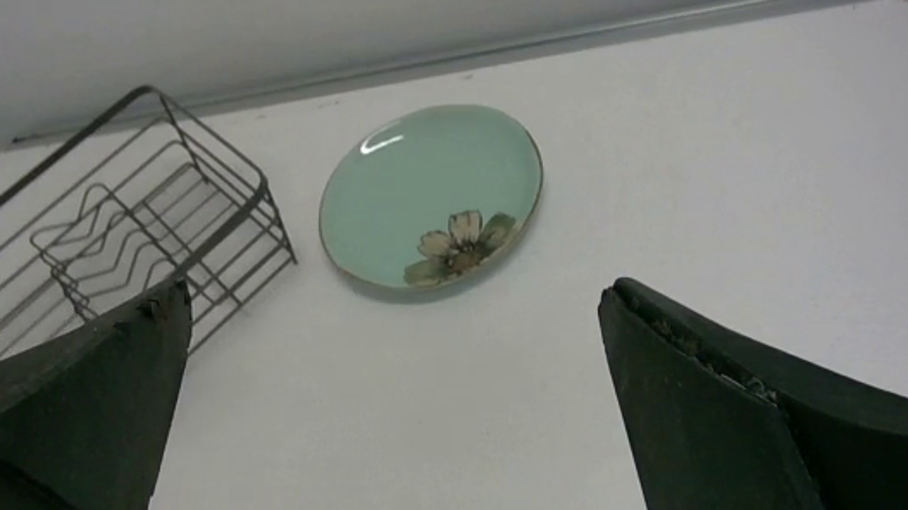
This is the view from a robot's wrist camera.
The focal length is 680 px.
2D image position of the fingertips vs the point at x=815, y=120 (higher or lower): Lower.
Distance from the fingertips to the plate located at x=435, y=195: 43.5cm.
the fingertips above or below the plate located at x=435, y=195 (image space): Below.
